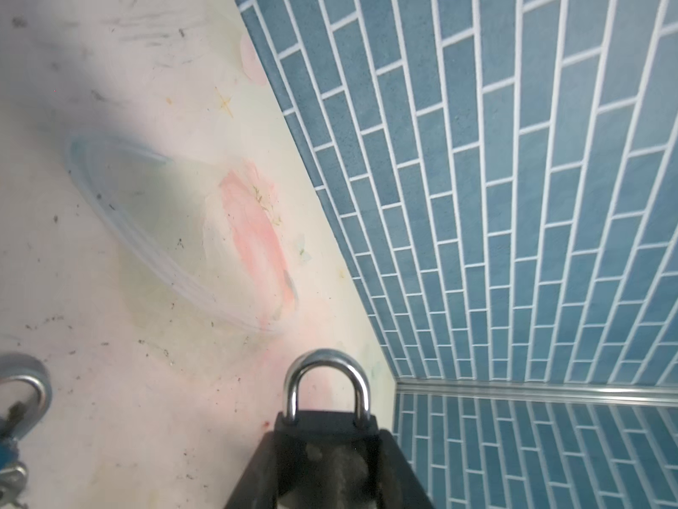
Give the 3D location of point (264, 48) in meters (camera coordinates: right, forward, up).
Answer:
(-0.107, 0.418, 0.267)

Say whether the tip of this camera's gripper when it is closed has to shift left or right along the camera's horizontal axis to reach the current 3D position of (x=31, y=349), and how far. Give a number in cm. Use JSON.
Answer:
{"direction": "left", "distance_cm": 15.8}

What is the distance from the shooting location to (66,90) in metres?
0.18

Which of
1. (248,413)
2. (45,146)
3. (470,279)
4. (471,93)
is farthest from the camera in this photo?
(470,279)

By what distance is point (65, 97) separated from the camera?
6.97 inches

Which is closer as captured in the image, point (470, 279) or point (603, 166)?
point (603, 166)

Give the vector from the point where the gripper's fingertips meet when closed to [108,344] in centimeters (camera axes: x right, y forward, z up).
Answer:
(-14.4, 8.4, 0.4)

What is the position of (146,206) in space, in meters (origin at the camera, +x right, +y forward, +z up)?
(-0.148, 0.214, 0.034)

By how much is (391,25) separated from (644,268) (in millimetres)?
533

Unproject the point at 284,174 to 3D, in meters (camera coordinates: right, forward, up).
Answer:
(-0.079, 0.407, 0.102)

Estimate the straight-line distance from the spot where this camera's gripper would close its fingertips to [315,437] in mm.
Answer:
9

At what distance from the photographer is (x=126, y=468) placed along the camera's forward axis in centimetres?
16.8

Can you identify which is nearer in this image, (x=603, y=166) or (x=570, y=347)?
(x=603, y=166)

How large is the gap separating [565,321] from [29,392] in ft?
2.57

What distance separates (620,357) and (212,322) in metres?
0.83

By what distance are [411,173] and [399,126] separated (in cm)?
7.2

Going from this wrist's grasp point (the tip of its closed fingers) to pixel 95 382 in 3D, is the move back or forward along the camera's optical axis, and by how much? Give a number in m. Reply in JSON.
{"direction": "forward", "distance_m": 0.073}

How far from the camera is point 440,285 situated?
0.61 m

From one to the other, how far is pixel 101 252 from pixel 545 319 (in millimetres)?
736

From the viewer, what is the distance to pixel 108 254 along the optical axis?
7.19 inches

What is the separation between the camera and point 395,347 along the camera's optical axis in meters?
0.79

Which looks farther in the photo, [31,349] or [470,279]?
[470,279]

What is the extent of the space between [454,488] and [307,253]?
0.66 metres

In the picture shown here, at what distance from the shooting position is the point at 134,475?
173 mm

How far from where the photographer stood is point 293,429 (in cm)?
8.7

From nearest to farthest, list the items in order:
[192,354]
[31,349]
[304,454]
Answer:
1. [304,454]
2. [31,349]
3. [192,354]

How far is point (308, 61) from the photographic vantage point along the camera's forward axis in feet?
1.37
